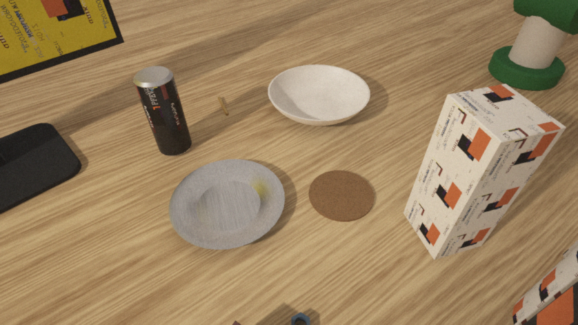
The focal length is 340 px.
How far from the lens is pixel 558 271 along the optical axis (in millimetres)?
298

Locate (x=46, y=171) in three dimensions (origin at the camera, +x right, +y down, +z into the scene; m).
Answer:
(-0.363, 0.013, 0.509)

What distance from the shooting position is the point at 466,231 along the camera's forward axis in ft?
1.246

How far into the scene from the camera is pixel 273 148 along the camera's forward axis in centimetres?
55.5

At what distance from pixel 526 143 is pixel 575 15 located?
44.1 centimetres

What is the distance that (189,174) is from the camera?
493mm

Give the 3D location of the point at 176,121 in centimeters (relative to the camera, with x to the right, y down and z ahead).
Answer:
(-16.6, -6.0, 50.2)

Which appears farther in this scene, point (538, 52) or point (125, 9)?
point (125, 9)

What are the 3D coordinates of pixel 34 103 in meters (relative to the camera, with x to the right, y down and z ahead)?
(-0.488, -0.113, 0.653)

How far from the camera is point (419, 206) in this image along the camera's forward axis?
0.416 metres

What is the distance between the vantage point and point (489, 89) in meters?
0.332

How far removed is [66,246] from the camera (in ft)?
1.406

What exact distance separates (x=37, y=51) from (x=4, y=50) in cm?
3.6

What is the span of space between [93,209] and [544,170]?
0.658 m

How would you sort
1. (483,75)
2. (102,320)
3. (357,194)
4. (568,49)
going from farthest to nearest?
(568,49), (483,75), (357,194), (102,320)

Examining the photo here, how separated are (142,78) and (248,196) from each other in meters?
0.215

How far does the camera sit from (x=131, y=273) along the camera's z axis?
401 mm

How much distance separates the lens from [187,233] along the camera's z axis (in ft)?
1.388

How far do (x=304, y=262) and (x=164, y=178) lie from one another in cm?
24.7

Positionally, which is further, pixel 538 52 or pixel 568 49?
pixel 568 49

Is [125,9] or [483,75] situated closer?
[483,75]

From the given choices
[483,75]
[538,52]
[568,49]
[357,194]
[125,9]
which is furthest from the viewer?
[125,9]

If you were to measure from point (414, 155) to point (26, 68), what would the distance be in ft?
1.896
